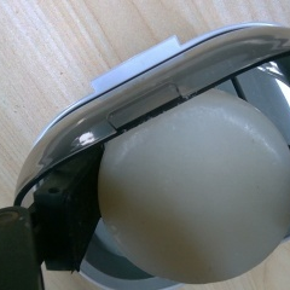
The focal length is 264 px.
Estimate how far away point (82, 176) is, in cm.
7.4
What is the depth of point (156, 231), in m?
0.081
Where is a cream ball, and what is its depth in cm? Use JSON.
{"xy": [198, 193], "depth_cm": 7.7}
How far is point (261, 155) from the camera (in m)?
0.075
